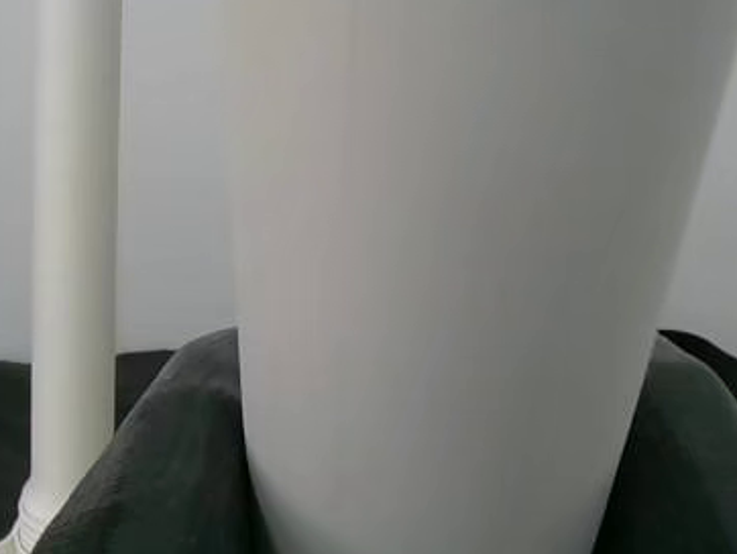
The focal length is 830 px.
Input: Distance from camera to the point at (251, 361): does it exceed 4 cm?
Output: yes
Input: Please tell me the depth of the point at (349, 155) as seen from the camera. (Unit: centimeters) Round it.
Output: 5 cm
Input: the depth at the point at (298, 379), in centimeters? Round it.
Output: 6 cm
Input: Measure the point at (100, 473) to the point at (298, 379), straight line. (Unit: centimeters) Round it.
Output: 2 cm
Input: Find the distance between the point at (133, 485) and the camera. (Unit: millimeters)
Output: 61 mm
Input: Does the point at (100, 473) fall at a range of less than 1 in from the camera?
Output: no
